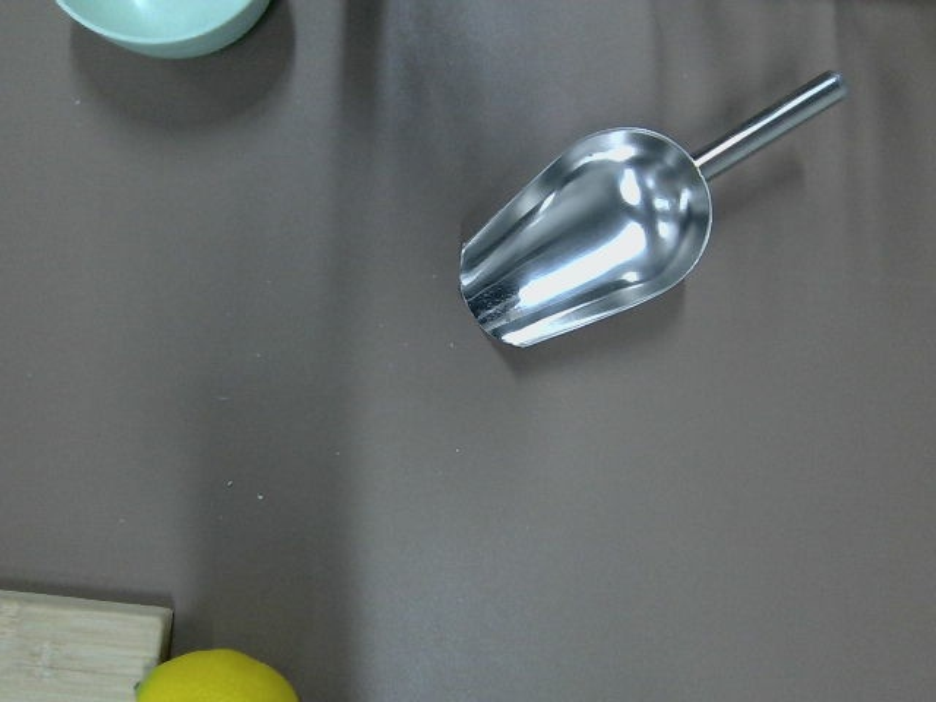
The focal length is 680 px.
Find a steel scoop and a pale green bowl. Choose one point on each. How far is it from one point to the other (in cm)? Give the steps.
Steel scoop: at (587, 242), depth: about 38.4 cm
Pale green bowl: at (163, 22), depth: about 40.0 cm
Offset in the image plane: about 28.2 cm
Depth offset = 40.0 - 38.4 = 1.6 cm
Distance = sqrt(offset in the image plane^2 + depth offset^2) = sqrt(28.2^2 + 1.6^2) = 28.2 cm
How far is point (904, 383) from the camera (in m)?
0.411
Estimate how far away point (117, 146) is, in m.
0.403
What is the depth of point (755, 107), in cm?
42.0
